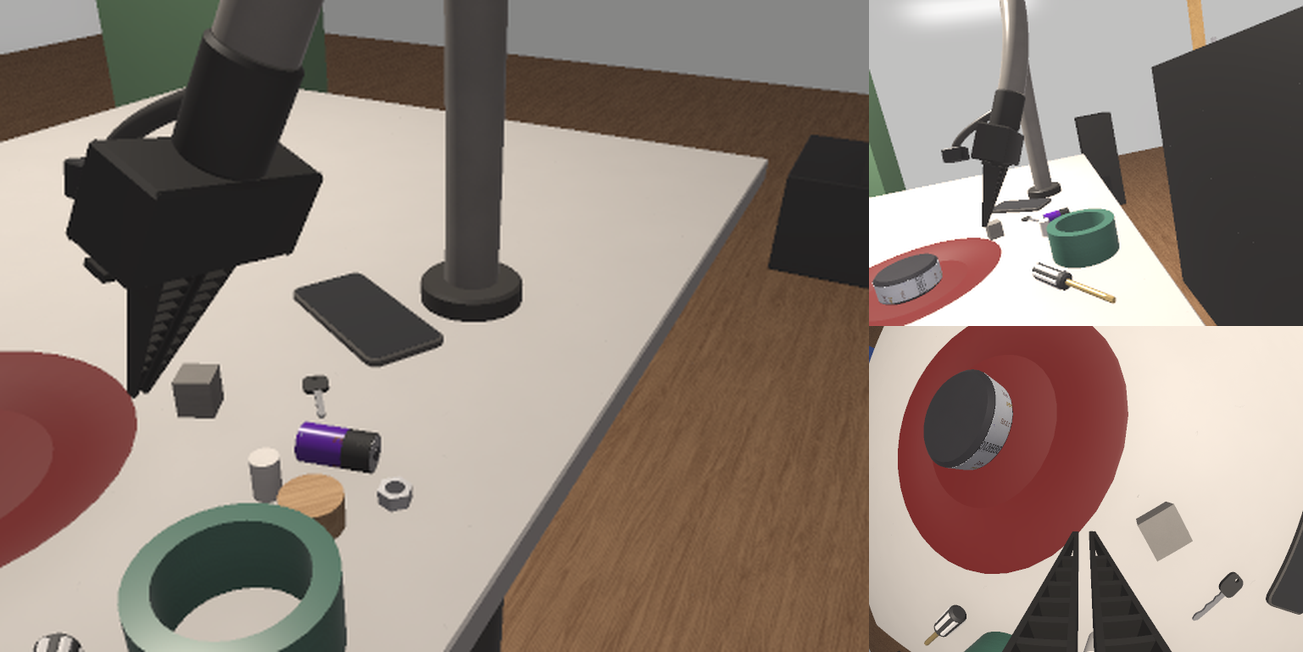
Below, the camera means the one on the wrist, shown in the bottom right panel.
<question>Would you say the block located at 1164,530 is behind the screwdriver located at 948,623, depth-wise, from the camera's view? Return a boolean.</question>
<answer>False</answer>
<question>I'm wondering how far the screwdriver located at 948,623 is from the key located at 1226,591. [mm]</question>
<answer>Approximately 270 mm.</answer>
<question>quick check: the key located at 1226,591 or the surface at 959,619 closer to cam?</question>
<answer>Looks like the key located at 1226,591.</answer>
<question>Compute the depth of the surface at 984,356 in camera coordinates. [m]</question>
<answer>Roughly 0.177 m from the viewpoint.</answer>
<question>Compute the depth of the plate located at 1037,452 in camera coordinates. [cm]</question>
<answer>Looks like 16.4 cm.</answer>
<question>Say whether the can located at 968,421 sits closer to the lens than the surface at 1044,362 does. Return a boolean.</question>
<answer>True</answer>
